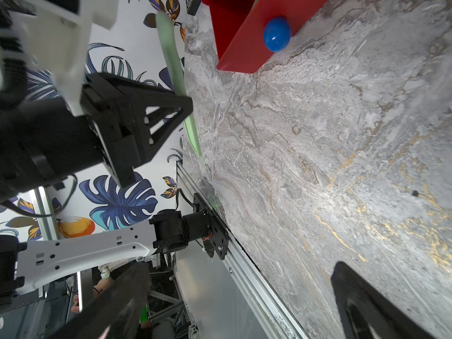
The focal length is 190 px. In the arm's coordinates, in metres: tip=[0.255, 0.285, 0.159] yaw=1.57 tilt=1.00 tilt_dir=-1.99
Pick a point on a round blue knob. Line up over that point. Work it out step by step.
Round blue knob: pixel (276, 36)
Going straight down, the gripper lands at: (373, 211)
Error right in the image ≈ -0.087 m
Error up in the image ≈ 0.168 m
Image right, in the arm's axes = (cos(yaw), sin(yaw)) = (cos(1.57), sin(1.57)) = (0.001, 1.000)
Image up, in the arm's axes = (-sin(yaw), cos(yaw)) = (-1.000, 0.001)
Move = error right × image right + error up × image up = -0.087 × (0.001, 1.000) + 0.168 × (-1.000, 0.001) = (-0.168, -0.087) m
New position = tip + move = (0.255, 0.285) + (-0.168, -0.087) = (0.087, 0.198) m
Distance to move = √((-0.168)² + (-0.087)²) = 0.189 m
Lined up already (within 0.02 m)? 0.189 ≥ 0.02, so no
